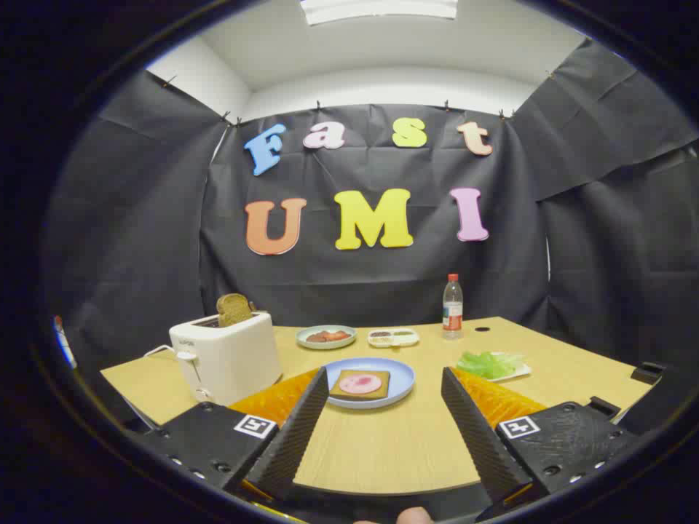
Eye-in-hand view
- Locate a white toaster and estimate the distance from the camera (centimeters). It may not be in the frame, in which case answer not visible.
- (224, 356), 27.6 centimeters
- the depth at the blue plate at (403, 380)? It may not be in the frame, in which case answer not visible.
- 38.4 centimeters from the camera.
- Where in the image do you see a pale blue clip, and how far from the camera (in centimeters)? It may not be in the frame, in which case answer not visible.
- not visible
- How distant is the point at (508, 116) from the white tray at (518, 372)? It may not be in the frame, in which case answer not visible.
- Roughly 163.4 centimeters in a straight line.
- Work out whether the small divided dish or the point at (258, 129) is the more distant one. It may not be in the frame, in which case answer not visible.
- The point at (258, 129) is deeper.
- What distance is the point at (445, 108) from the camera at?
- It's 103.3 centimeters away.
